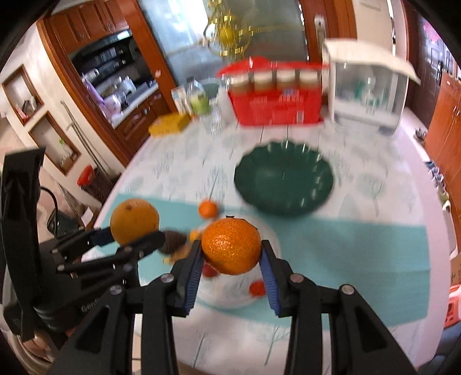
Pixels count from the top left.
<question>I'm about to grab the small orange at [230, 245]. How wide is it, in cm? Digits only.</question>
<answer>4</answer>
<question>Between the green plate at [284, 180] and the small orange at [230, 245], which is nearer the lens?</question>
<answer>small orange</answer>
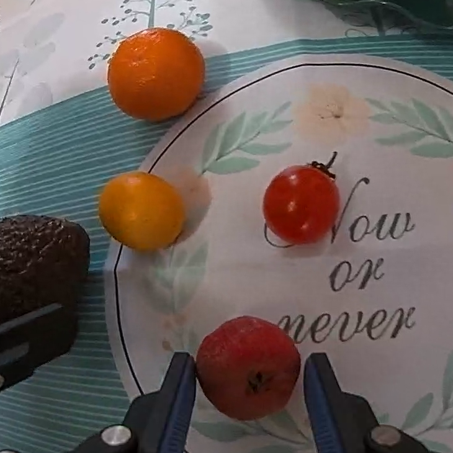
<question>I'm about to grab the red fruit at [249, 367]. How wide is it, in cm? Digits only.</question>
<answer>3</answer>
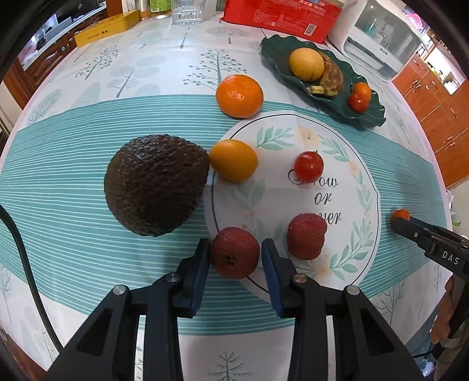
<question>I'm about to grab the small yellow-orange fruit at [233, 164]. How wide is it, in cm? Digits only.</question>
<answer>4</answer>
